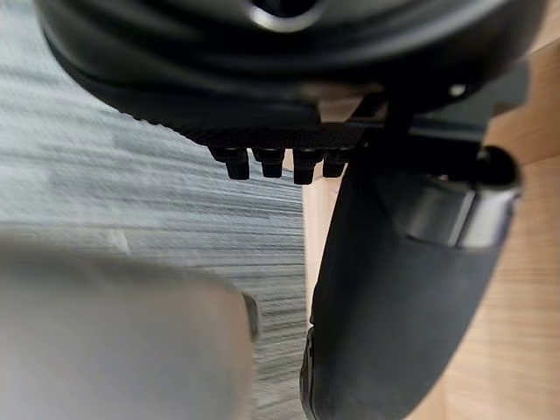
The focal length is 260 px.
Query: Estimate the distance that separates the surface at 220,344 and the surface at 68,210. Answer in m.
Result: Straight line: 0.442 metres.
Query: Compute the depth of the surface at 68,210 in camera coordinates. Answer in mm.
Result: The depth is 383 millimetres.
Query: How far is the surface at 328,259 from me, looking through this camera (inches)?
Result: That's 2.5 inches.
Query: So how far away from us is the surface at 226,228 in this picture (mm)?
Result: Somewhere near 503 millimetres.
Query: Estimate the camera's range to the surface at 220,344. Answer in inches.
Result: 2.8 inches from the camera.
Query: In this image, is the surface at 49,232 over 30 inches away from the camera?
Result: no
